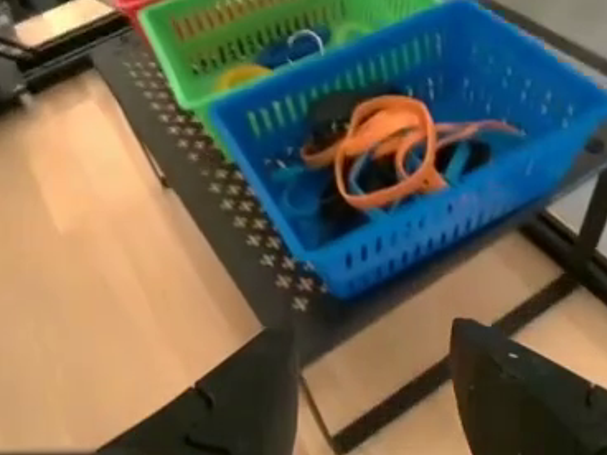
**Question:** Using depth, how far is the blue bin at (498, 79) from point (200, 431)? Report lengths in millimetres.
**Answer:** 264 mm

**Question:** Looking at this photo, is point (269, 187) or point (200, 431) farther from where the picture was taken?
**Answer:** point (269, 187)

**Question:** Find the difference in distance from the camera, point (124, 414) versus the blue bin at (498, 79). Report lengths in millimetres.
**Answer:** 126 mm

**Question:** How much more remote from the camera is point (56, 373) than point (263, 192)? Report lengths in millimetres.
**Answer:** 207 mm

**Question:** What's the depth to point (520, 444)? Report lengths in millimetres.
**Answer:** 74 mm

